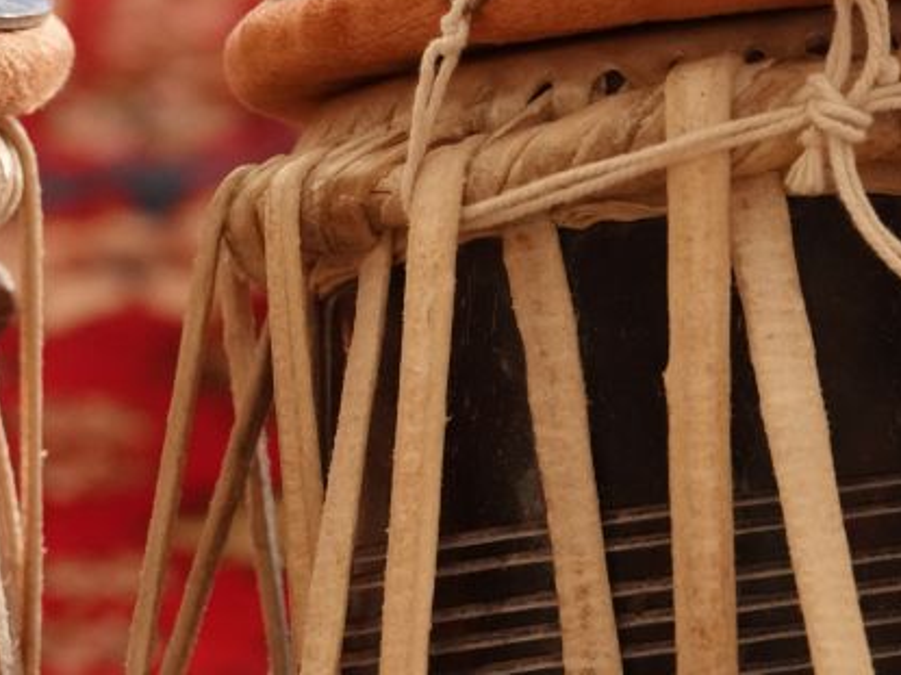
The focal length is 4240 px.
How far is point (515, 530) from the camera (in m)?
0.683
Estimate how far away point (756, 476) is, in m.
0.663
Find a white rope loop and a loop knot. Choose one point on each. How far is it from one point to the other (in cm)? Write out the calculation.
White rope loop: at (845, 3), depth ~ 65.0 cm
Loop knot: at (821, 131), depth ~ 65.2 cm
Offset across the image ~ 2.0 cm
Depth offset = 65.2 - 65.0 = 0.2 cm
Distance = sqrt(offset across the image**2 + depth offset**2) = sqrt(2.0**2 + 0.2**2) = 2.0 cm
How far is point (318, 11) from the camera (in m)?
0.708
